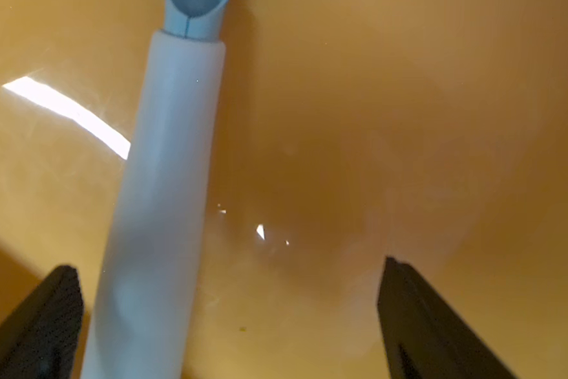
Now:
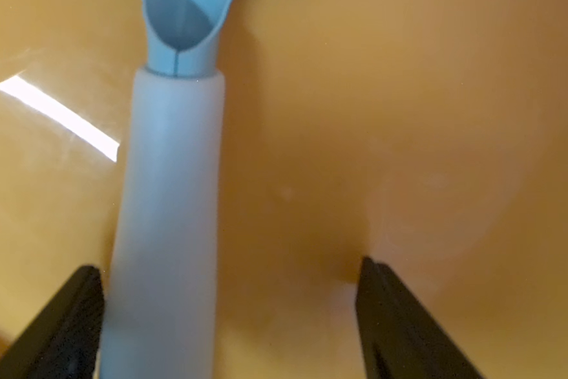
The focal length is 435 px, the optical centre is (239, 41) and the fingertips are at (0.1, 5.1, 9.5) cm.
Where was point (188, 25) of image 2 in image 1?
out of view
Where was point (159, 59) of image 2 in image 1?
[174, 23]
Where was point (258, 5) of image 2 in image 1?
out of view
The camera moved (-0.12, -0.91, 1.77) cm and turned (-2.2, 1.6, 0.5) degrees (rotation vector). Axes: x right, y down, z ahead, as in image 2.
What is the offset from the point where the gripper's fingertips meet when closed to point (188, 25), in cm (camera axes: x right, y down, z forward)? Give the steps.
Same point in image 1: out of view, so can't triangulate
Depth ≈ 8.7 cm
Right of the camera = (x − centre x) × depth ÷ focal length = (188 − 239) × 8.7 ÷ 435 = -1.0 cm
Down from the camera = (y − centre y) × depth ÷ focal length = (25 − 41) × 8.7 ÷ 435 = -0.3 cm
Offset = (right, down, depth) − fingertips = (-1.0, -0.3, 8.7) − (0.1, 5.1, 9.5) = (-1.1, -5.4, -0.8) cm
Between the fingers? no
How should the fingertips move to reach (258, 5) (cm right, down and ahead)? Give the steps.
Same point in image 1: out of view, so can't triangulate
Depth ≈ 9.3 cm
Right of the camera = (x − centre x) × depth ÷ focal length = (258 − 239) × 9.3 ÷ 435 = 0.4 cm
Down from the camera = (y − centre y) × depth ÷ focal length = (5 − 41) × 9.3 ÷ 435 = -0.8 cm
Offset = (right, down, depth) − fingertips = (0.4, -0.8, 9.3) − (0.1, 5.1, 9.5) = (0.3, -5.9, -0.2) cm
Between the fingers? no
